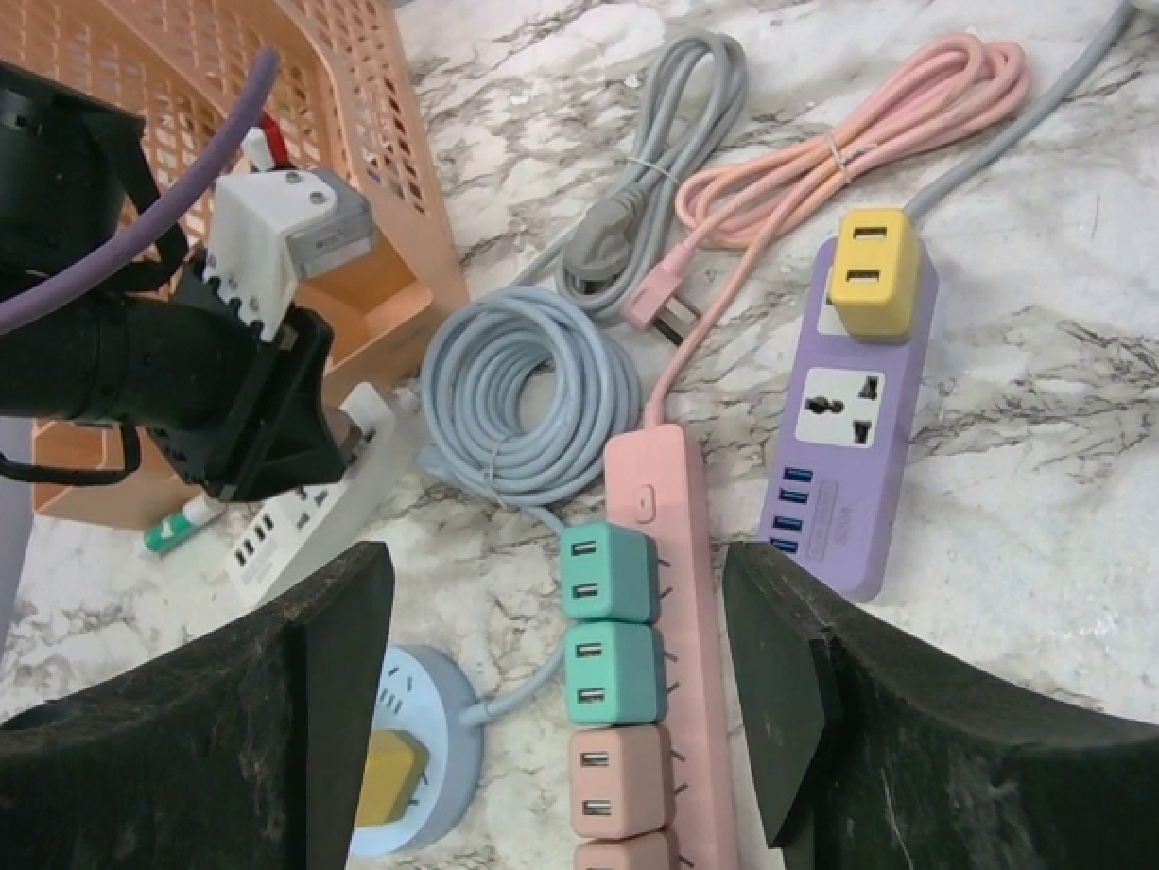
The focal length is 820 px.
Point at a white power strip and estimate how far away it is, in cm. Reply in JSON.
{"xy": [305, 528], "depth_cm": 50.1}
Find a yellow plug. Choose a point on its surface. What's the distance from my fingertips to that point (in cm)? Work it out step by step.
Where the fingertips would meet: pixel (560, 559), depth ≈ 14.9 cm
Yellow plug: pixel (872, 286), depth ≈ 31.0 cm
Forward = object depth - fingertip depth = 31.0 - 14.9 = 16.1 cm
Right of the fingertips ≈ 11.1 cm
Down from the fingertips ≈ -8.3 cm
Total distance = √(forward² + right² + down²) = √(16.1² + 11.1² + (-8.3)²) = 21.2 cm
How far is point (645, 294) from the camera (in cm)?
41.5
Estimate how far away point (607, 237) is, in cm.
42.5
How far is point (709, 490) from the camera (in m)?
0.405
